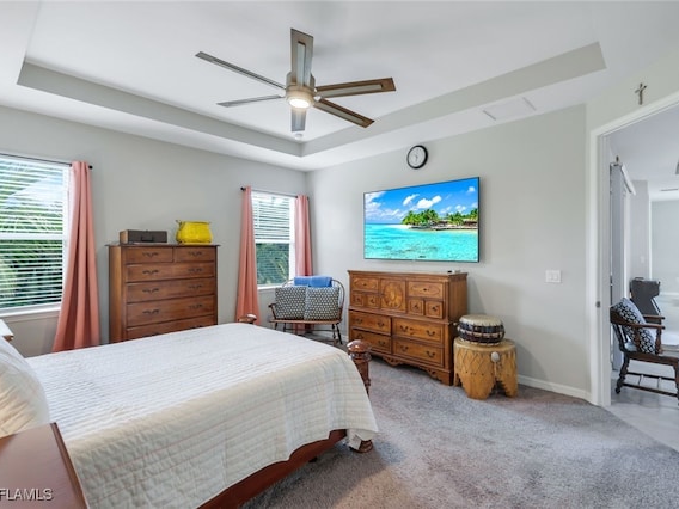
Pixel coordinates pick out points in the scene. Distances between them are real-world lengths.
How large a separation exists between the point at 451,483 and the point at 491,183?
279 cm

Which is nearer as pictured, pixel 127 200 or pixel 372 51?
pixel 372 51

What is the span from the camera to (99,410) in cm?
146

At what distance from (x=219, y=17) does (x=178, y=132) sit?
1817 millimetres

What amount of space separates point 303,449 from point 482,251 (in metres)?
2.67

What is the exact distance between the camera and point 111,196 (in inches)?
144

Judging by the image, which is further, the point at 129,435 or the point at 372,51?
the point at 372,51

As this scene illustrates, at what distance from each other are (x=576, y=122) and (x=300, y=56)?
2.53 m

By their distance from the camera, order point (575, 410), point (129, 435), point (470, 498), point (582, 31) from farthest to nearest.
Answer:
1. point (575, 410)
2. point (582, 31)
3. point (470, 498)
4. point (129, 435)

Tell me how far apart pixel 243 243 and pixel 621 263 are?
4610mm

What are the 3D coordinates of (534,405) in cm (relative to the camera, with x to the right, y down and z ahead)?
(168, 130, 285)

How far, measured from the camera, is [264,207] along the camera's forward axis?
16.8 feet

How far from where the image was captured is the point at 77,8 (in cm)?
210

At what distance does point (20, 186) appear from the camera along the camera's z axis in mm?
3257

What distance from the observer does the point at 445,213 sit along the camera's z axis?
3843 mm

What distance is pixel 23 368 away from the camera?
4.27 feet

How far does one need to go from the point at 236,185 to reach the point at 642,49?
426cm

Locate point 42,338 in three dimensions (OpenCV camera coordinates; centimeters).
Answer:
(-277, 79, 329)

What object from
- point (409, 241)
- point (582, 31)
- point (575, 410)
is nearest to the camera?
point (582, 31)

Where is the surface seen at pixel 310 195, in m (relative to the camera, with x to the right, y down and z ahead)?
(-0.46, -0.96, 5.51)

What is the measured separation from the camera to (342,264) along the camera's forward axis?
5.09 meters

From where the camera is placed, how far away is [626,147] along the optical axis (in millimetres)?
3857
